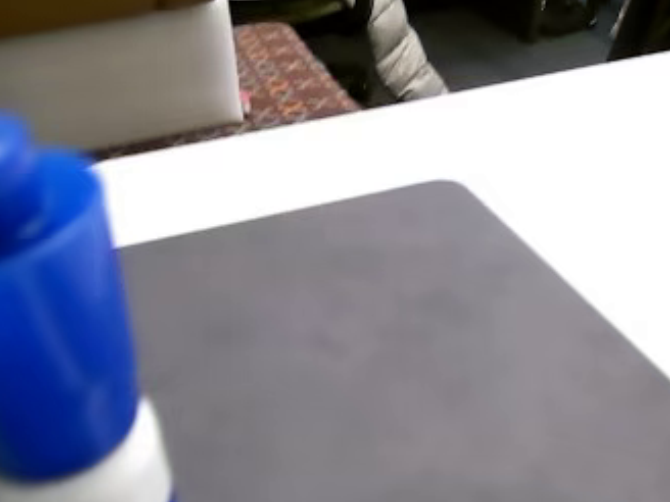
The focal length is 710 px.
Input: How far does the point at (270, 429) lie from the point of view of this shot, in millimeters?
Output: The camera is 181 millimeters from the point at (270, 429).
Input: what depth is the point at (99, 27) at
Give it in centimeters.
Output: That's 59.4 centimeters.
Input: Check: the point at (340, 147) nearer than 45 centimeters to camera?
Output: yes
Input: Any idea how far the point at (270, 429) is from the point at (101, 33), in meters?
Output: About 0.510 meters, straight-line.
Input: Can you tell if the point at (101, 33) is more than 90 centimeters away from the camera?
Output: no
